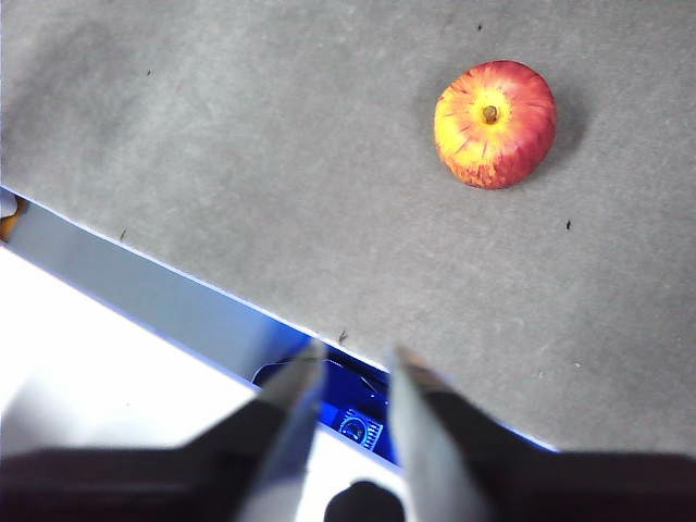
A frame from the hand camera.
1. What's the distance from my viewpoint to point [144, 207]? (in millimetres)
419 millimetres
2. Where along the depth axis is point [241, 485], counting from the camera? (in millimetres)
68 millimetres
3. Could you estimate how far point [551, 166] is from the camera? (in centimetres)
32.1 centimetres
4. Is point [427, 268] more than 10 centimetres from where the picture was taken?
yes
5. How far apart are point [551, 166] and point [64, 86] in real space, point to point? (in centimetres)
46.8 centimetres
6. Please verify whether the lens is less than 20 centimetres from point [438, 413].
yes
